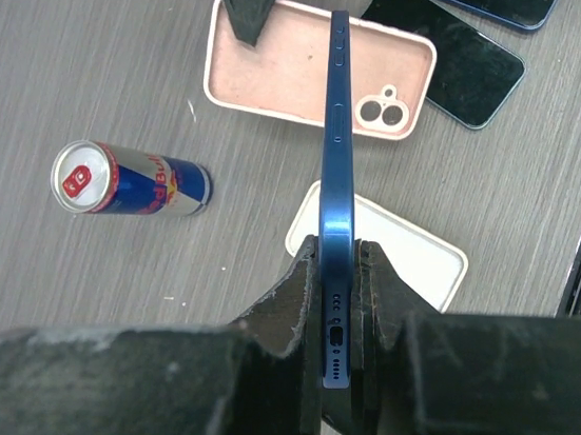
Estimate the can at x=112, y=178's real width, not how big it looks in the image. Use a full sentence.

Measured across, the can at x=112, y=178 comes to 4.8cm.

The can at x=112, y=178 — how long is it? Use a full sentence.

Measured end to end, the can at x=112, y=178 is approximately 13.1cm.

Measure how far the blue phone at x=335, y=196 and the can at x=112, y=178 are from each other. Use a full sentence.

Taking depth into account, the blue phone at x=335, y=196 and the can at x=112, y=178 are 27.1cm apart.

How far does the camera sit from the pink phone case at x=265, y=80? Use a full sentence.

From the lens, the pink phone case at x=265, y=80 is about 30.8cm away.

